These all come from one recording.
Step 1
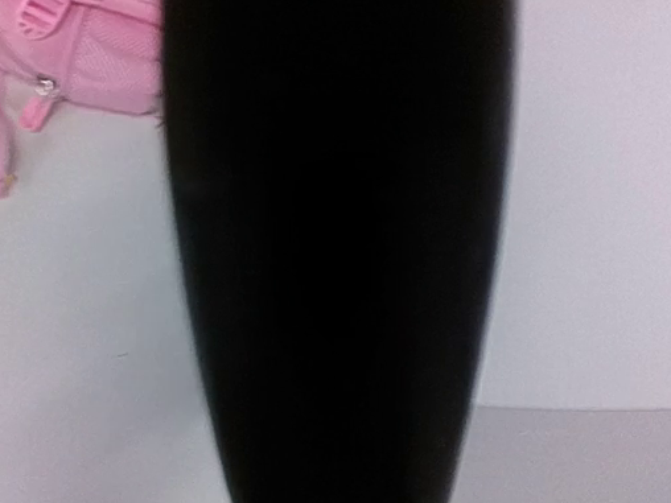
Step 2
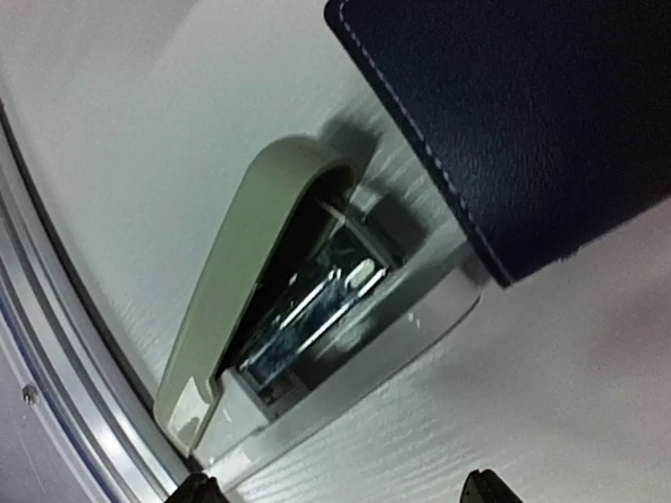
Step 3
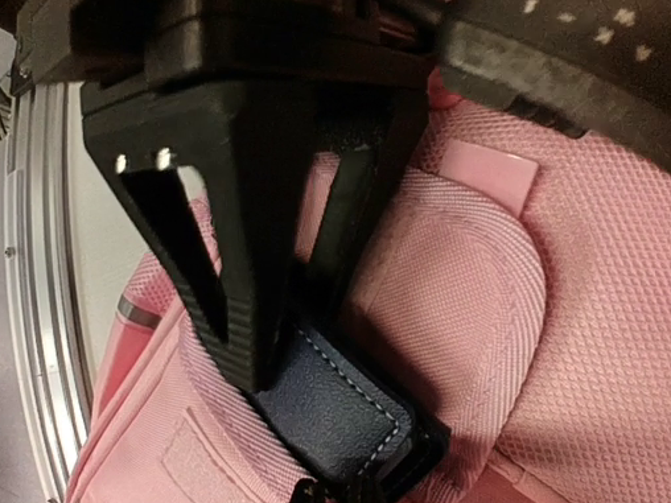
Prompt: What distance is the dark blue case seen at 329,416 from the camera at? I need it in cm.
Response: Approx. 10.5cm

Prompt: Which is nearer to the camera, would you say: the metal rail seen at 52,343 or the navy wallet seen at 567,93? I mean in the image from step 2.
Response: The navy wallet

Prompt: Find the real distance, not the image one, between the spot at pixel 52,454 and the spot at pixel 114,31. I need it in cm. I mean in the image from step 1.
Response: Approx. 32.0cm

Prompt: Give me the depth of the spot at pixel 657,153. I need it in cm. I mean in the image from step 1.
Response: Approx. 34.7cm

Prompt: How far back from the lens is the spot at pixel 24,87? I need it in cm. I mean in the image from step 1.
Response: Approx. 28.0cm

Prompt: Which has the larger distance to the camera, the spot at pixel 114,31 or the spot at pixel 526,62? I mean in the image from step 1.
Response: The spot at pixel 526,62

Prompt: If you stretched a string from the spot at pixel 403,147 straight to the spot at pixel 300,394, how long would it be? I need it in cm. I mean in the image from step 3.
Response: Approx. 6.8cm

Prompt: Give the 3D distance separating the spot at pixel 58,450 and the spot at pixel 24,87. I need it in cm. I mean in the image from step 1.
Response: Approx. 27.6cm

